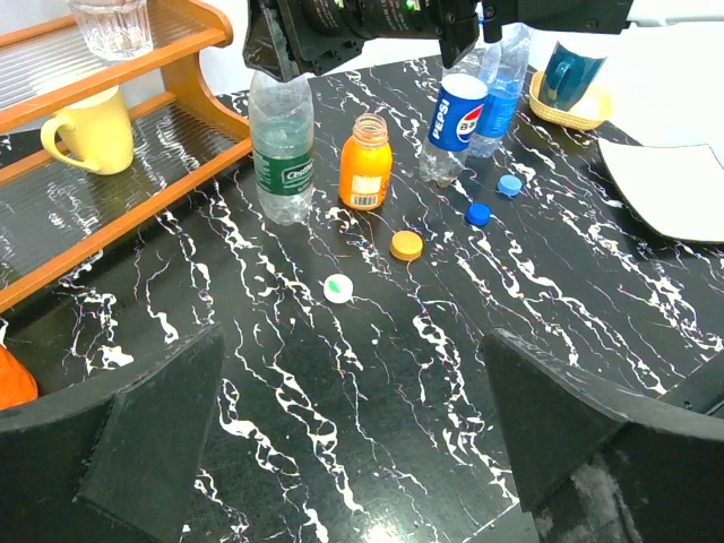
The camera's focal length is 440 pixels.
To get my fingers lined up with the cap seen at column 405, row 248, which way and how far do I move sideways, in inches?
2.0 right

What is the depth gap between the gripper fingertips and the cap seen at column 405, row 248, along the approach direction only, in inches? Leave out the unit.
11.6

